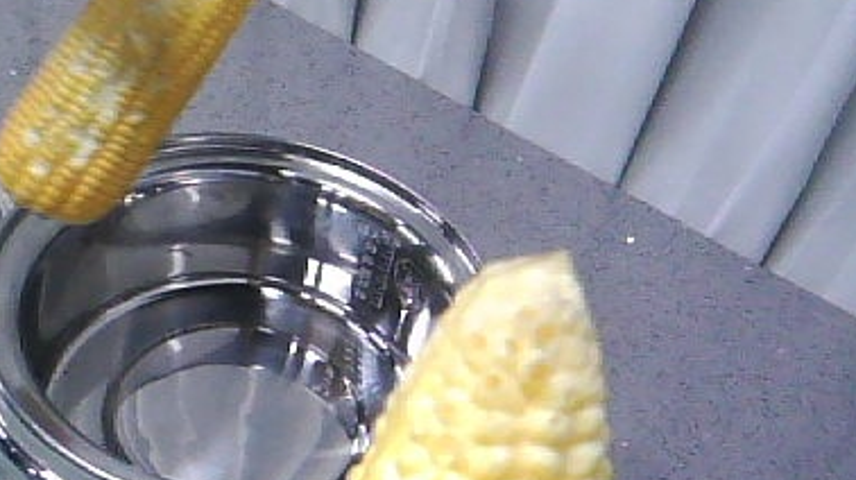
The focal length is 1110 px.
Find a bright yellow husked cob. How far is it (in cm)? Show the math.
Pixel: (125, 69)
Endpoints: (80, 14), (195, 91)
Size in the image = sqrt((195 - 80)^2 + (91 - 14)^2) = 138 px
True size: about 4.1 cm
Depth = focal length * true size / size in the image = 1110 * 4.1 / 138 = 33.0 cm
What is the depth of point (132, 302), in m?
0.587
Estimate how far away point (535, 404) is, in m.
0.109
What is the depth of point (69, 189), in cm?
34.3
